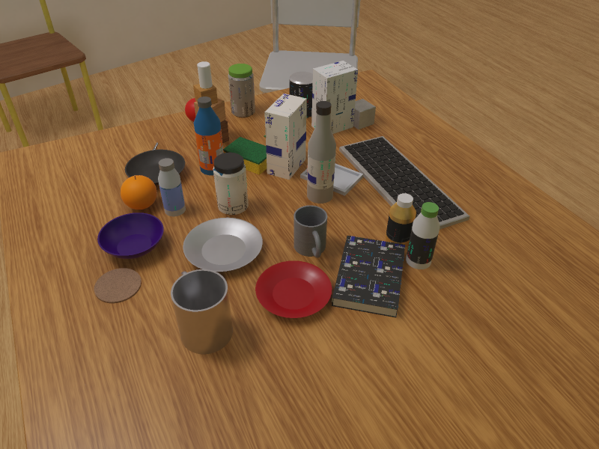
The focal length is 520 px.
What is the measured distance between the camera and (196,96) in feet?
4.203

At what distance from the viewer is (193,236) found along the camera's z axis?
1060 mm

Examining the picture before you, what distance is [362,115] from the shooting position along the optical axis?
138.9cm

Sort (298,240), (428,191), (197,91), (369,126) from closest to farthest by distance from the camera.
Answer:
(298,240), (428,191), (197,91), (369,126)

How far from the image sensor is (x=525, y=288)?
3.224 ft

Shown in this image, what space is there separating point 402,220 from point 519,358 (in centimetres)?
32.1

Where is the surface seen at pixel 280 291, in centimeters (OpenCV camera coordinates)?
(-3.6, 12.5, 96.7)

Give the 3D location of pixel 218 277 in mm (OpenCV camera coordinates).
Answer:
(-134, 87, 856)

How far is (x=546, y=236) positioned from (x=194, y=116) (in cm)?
91.8

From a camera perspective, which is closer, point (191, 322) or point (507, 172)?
point (191, 322)

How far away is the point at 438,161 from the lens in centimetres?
130.2

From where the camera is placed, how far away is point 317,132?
1.070m

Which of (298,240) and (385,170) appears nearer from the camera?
(298,240)

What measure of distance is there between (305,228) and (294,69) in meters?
1.636

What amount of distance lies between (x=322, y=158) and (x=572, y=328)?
1.862 ft

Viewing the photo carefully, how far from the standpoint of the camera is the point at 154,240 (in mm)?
1061

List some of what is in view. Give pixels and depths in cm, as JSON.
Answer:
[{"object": "box", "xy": [285, 135], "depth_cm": 116.1}, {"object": "bottle", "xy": [171, 188], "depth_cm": 108.5}, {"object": "mug", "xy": [310, 235], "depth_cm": 100.5}]

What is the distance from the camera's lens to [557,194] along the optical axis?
248.9cm
